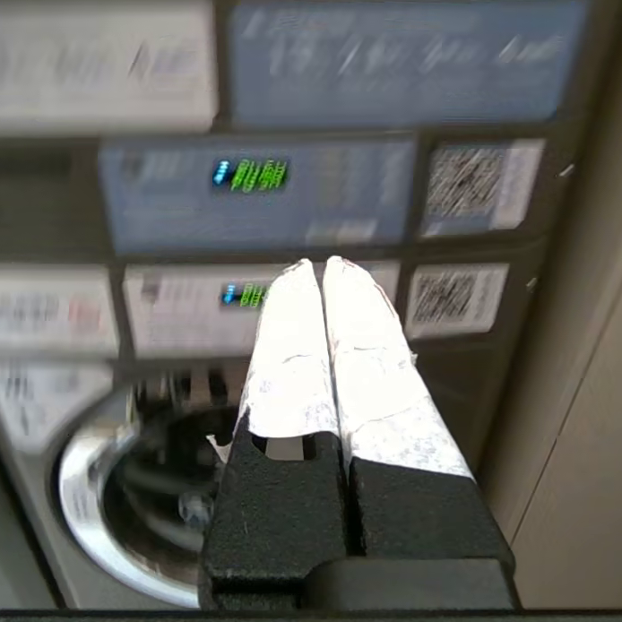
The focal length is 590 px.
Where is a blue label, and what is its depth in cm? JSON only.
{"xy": [363, 63], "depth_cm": 47.6}
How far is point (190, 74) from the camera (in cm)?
47.1
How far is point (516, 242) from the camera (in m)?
0.60
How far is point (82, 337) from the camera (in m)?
0.63
